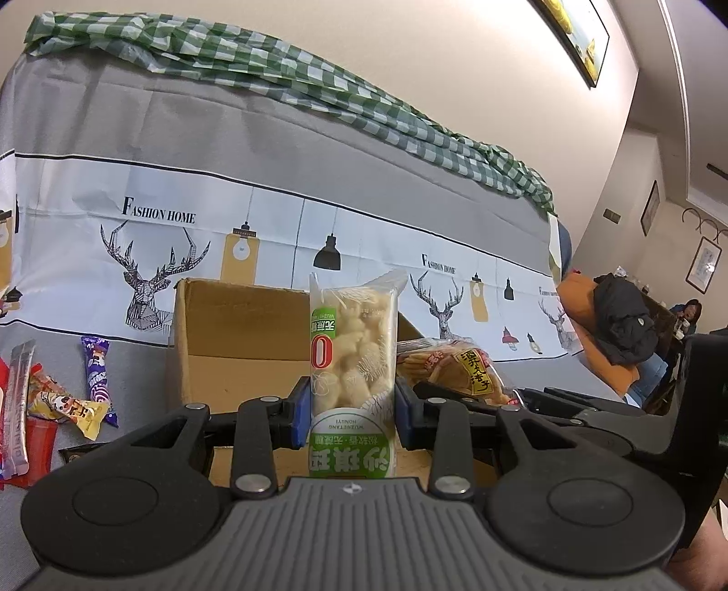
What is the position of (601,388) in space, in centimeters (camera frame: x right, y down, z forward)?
(77.9, 26.6, 84.1)

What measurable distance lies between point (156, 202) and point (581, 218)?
2.050m

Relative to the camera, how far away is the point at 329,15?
1.887 ft

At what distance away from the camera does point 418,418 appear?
104 millimetres

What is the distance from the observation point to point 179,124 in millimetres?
432

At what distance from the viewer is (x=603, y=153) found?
1.460 meters

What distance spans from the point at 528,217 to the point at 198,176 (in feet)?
3.427

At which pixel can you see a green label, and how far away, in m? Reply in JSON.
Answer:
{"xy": [352, 447], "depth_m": 0.129}

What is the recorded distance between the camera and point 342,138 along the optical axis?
1.964ft

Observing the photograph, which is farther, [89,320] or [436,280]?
[436,280]

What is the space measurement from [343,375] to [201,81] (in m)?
0.545

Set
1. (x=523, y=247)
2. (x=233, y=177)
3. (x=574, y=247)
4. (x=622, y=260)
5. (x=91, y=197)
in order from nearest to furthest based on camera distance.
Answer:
(x=91, y=197)
(x=233, y=177)
(x=523, y=247)
(x=574, y=247)
(x=622, y=260)

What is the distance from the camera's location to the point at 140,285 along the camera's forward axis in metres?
0.452

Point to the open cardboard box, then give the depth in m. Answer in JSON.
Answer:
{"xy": [237, 328], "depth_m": 0.372}

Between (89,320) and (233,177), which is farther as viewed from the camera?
(233,177)

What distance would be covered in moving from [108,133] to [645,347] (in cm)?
164.4

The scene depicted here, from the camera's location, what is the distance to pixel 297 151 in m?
0.555

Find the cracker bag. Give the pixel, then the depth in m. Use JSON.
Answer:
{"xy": [451, 368], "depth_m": 0.215}

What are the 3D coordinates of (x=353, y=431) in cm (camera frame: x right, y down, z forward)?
(-0.1, 5.2, 13.1)

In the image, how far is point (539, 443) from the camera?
0.257 ft
